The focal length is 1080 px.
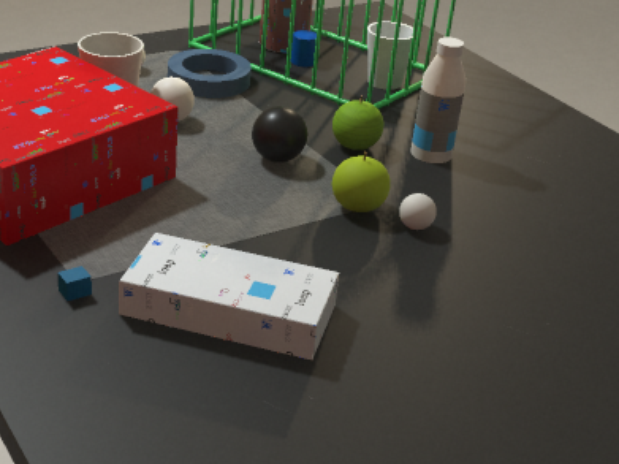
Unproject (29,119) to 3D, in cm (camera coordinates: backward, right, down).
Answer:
(-113.6, -29.9, -12.0)

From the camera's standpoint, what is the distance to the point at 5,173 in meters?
1.04

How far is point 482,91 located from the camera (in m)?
1.54

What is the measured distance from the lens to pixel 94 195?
1152 millimetres

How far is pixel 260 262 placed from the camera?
3.395ft

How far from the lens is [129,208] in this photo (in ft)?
3.85

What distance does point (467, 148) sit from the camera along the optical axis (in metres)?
1.38

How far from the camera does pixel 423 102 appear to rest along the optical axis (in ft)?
4.30

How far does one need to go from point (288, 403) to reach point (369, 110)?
0.50 meters

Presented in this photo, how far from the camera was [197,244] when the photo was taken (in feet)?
3.45

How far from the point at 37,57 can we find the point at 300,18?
440mm

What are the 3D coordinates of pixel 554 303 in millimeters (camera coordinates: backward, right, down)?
(-1096, 244, 71)
